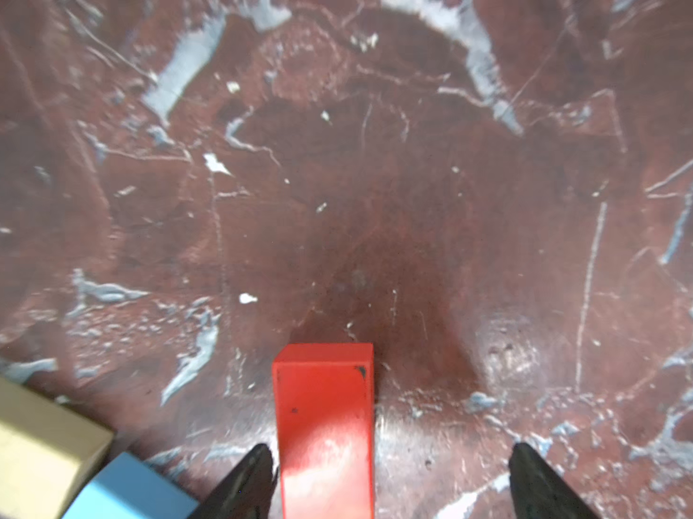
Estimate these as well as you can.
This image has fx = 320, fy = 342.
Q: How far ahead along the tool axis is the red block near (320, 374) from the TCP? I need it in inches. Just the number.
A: 0.4
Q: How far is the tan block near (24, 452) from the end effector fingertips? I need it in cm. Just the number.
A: 11.4
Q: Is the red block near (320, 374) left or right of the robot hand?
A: left
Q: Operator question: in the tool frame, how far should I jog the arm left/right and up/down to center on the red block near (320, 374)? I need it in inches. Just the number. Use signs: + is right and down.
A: [-0.9, -0.8]
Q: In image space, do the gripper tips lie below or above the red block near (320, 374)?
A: below
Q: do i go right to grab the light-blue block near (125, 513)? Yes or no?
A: no
